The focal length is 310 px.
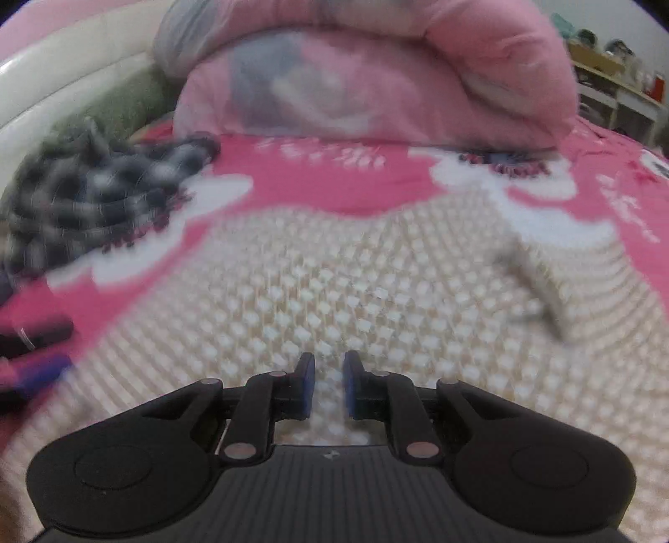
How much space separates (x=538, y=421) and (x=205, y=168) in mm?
418

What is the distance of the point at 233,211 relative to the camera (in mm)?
284

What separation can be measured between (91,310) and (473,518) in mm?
288

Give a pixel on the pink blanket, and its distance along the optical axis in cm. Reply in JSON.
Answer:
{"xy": [318, 183], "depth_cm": 30.5}

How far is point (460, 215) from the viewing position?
0.21m

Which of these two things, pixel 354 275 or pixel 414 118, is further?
pixel 414 118

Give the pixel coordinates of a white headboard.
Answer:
(63, 58)

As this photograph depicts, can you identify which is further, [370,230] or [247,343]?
[370,230]

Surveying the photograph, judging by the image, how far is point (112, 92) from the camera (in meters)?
0.50

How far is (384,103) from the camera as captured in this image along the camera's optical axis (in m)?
0.33

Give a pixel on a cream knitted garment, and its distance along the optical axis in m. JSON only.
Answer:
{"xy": [354, 293], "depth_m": 0.177}

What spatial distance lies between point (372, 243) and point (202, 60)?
49.2 centimetres

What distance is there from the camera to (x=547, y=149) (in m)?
0.33

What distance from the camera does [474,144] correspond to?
0.34 meters

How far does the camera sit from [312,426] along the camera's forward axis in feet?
0.38

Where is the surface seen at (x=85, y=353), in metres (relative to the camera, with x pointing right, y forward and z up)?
(-0.164, 0.156, -0.044)

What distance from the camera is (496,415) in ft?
0.23

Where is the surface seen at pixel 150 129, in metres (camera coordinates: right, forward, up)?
(-0.381, 0.510, 0.329)

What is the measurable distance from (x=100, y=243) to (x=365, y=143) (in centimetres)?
34.4

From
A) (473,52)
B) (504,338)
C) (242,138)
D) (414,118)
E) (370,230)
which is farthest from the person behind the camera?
(242,138)
